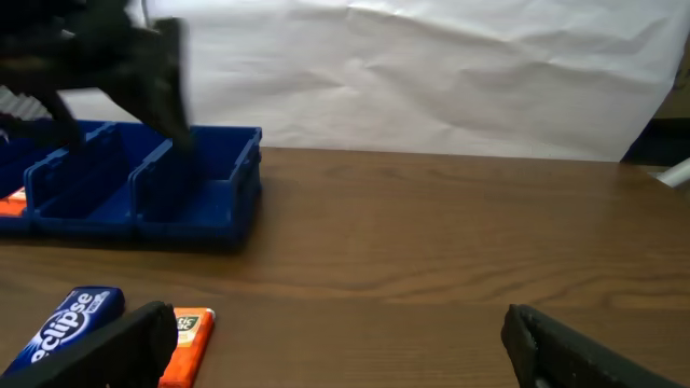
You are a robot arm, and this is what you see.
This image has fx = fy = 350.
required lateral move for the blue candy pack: left
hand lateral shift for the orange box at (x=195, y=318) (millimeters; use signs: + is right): -120
